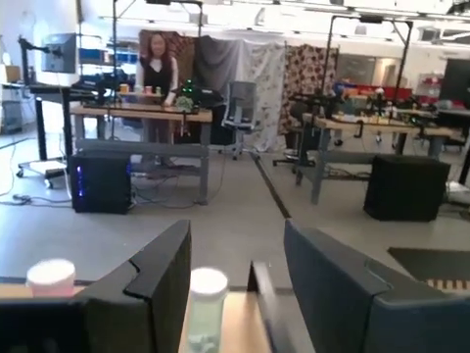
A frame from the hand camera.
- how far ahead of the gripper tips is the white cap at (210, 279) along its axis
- About 6.6 centimetres, forward only.
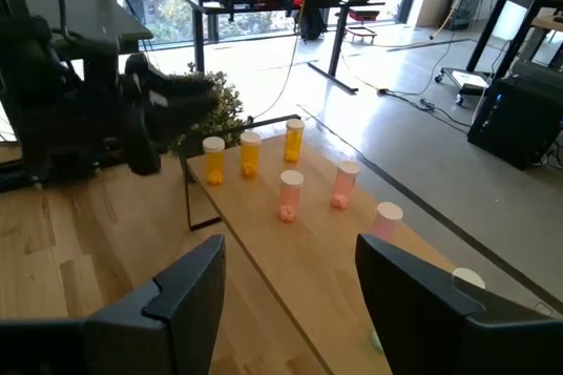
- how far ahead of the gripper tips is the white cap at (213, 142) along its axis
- About 33.3 centimetres, forward only.
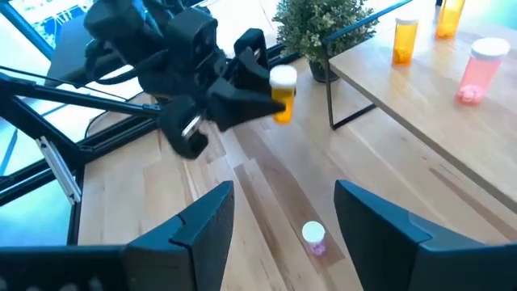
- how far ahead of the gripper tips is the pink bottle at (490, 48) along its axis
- About 15.6 centimetres, forward only.
